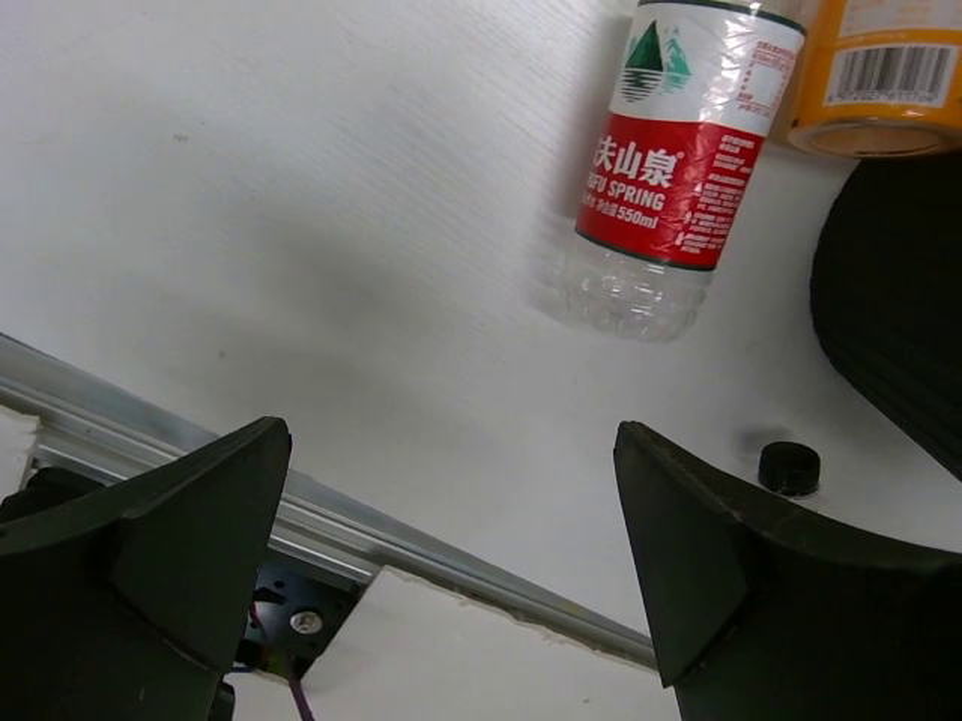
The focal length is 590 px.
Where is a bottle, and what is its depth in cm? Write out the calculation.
Position in the image: (707, 71)
Opposite edges: (608, 127), (745, 179)
Span in pixels = √((745 - 608)² + (179 - 127)²) = 147 px
Real span ≈ 5.6 cm
Distance = focal length · real span / span in pixels = 590 · 5.6 / 147 = 22.5 cm
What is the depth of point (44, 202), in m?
0.26
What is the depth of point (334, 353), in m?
0.30
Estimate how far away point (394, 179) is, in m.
0.27
